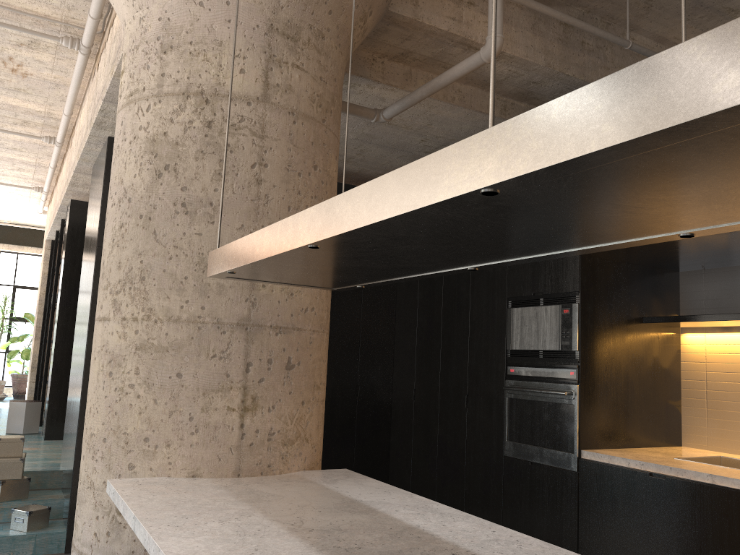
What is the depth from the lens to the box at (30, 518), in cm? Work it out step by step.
Edge pixels: (11, 518), (49, 518)
True size across the view: about 26.8 cm
Size in pixels = 49 - 11 = 38 px
Focal length: about 640 px
Distance from the camera = focal length * true size / size in pixels = 640 * 26.8 / 38 = 451.4 cm
